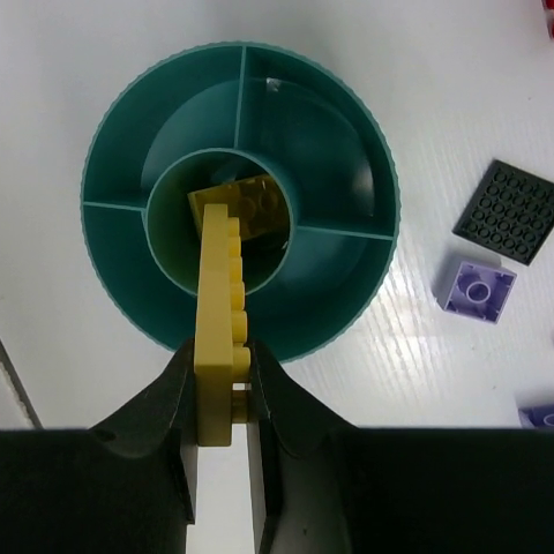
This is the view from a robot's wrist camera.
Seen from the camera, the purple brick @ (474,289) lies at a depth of 26.4 cm.
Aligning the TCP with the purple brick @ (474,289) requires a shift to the right.
